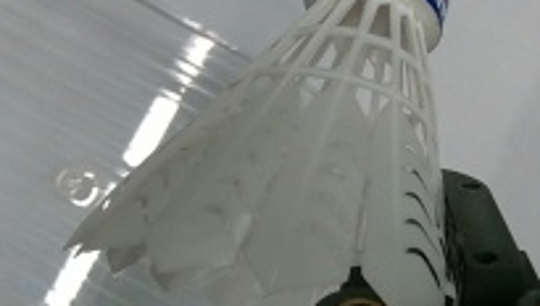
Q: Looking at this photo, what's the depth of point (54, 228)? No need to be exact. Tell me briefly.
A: Its depth is about 28 cm.
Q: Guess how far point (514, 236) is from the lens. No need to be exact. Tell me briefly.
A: The depth is 26 cm.
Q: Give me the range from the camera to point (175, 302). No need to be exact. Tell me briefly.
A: I'd estimate 27 cm.
